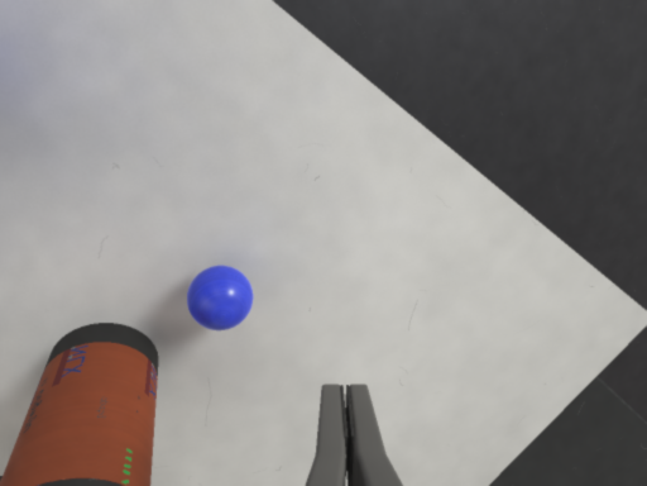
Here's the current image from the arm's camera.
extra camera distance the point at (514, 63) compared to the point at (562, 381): 75.6 cm
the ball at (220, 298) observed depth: 19.2 cm
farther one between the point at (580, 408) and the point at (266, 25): The point at (580, 408)
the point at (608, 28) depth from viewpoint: 113.1 cm
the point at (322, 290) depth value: 24.1 cm
